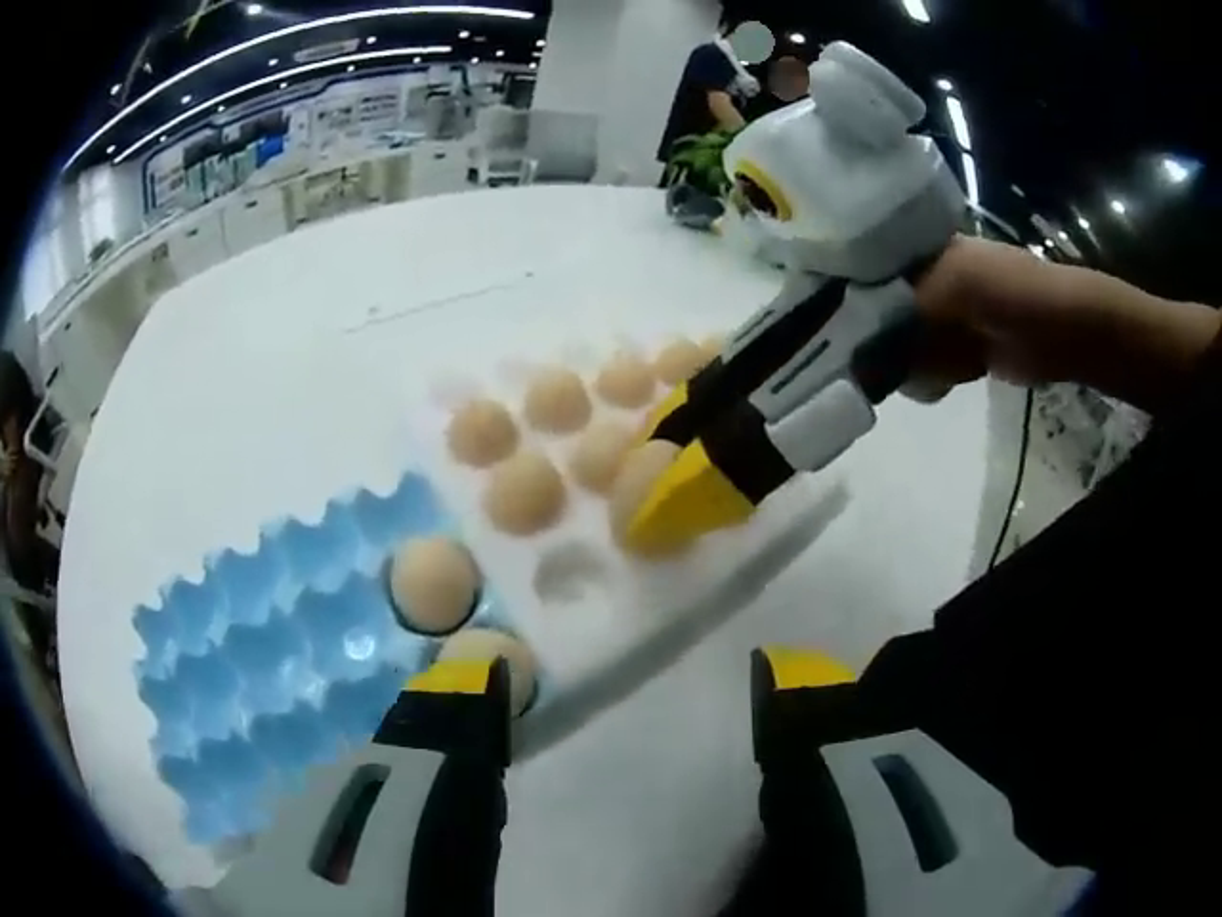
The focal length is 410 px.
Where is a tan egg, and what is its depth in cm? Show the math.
Pixel: (524, 497)
Endpoints: (487, 513), (560, 476)
Size in the image = √((560 − 487)² + (513 − 476)²) = 82 px
True size ≈ 4.2 cm
Distance = focal length × true size / size in the image = 410 × 4.2 / 82 = 21.0 cm
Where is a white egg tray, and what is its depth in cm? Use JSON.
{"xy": [604, 616], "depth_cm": 17.5}
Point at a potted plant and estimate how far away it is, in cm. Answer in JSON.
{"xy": [697, 182], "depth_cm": 73.6}
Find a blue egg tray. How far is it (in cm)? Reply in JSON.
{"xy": [308, 663], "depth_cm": 12.3}
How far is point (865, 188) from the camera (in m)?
0.083
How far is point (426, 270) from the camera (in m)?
0.446
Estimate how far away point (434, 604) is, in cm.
15.0
